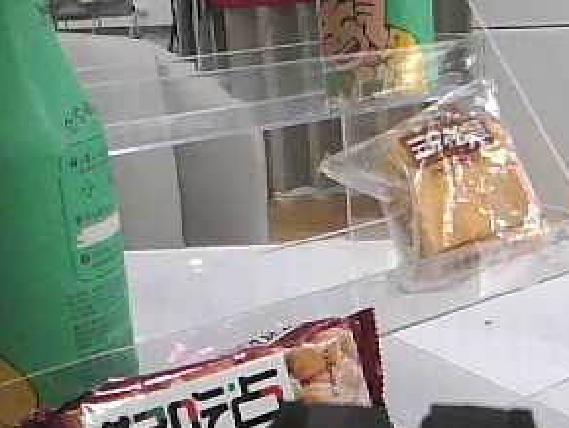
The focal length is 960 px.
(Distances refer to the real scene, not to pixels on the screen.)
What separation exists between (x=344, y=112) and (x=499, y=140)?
85 millimetres

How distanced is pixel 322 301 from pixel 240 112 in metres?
0.113

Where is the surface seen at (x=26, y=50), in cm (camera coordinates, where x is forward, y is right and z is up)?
(36.5, -9.1, 5.8)

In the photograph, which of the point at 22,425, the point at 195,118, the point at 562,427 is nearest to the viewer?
the point at 22,425

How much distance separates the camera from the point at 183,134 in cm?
47.5

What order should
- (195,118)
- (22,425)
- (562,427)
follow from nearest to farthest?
(22,425) < (195,118) < (562,427)

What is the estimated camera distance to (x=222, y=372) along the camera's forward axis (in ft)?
1.212

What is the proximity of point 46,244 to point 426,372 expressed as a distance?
1.135 ft

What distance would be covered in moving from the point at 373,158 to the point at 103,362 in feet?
0.614

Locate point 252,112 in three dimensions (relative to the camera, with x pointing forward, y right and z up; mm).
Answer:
(492, -16, 51)

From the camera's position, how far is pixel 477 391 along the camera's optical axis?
1.992 feet

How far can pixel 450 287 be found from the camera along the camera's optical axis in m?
0.479

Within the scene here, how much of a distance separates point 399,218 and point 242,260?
1.462 feet

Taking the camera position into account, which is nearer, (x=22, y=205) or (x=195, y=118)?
(x=22, y=205)

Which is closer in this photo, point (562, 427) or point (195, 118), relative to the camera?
point (195, 118)

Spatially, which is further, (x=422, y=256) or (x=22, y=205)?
(x=422, y=256)

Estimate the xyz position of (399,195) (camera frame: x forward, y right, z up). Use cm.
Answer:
(49.4, 5.9, 1.0)

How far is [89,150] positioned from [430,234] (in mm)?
186

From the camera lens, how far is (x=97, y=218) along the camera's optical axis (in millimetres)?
380

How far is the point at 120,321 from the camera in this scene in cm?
39.7

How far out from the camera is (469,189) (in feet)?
1.637

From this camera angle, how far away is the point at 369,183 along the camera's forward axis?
50.0 centimetres

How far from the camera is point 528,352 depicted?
659 millimetres
